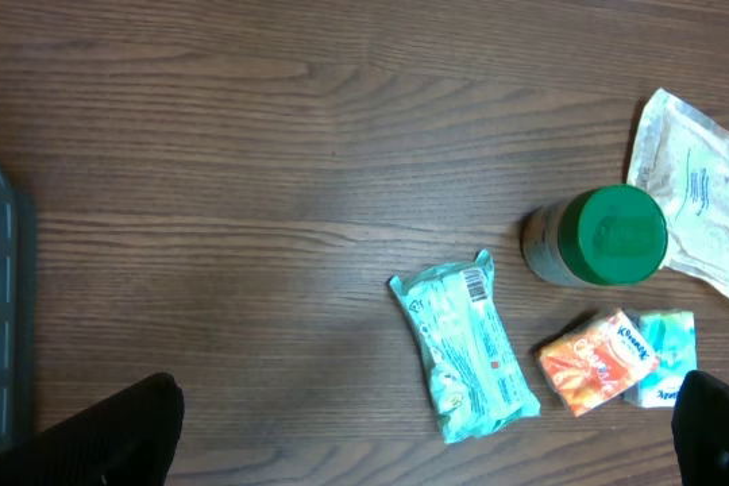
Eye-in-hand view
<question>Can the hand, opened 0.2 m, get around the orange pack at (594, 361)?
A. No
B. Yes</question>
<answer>B. Yes</answer>
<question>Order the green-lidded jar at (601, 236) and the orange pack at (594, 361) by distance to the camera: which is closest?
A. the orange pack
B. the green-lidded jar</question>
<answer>B. the green-lidded jar</answer>
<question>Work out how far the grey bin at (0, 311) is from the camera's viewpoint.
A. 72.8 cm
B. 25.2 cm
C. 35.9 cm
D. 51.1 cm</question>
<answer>B. 25.2 cm</answer>
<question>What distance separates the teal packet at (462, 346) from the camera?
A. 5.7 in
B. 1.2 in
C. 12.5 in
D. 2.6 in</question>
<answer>C. 12.5 in</answer>
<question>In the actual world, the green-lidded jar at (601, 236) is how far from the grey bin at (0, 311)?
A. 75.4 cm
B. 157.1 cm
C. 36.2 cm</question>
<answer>C. 36.2 cm</answer>
